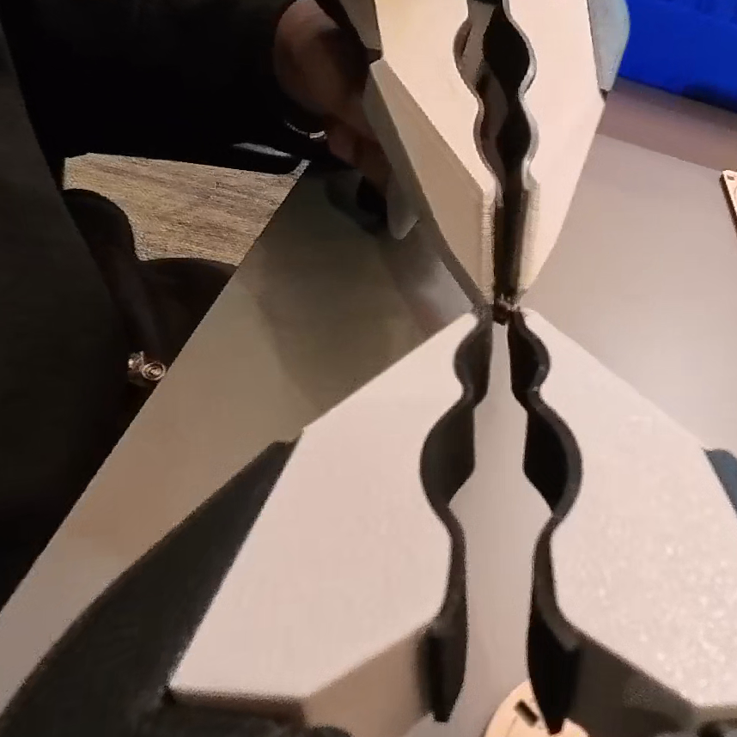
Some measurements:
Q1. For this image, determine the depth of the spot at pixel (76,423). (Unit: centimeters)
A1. About 22.7 centimeters.

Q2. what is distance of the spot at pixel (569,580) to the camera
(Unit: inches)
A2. About 2.8 inches.

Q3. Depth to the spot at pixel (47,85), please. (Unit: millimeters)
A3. About 321 millimeters.

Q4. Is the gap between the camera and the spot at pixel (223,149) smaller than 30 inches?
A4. Yes.

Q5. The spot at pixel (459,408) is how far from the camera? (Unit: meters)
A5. About 0.101 meters.

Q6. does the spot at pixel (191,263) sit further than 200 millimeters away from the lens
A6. Yes.

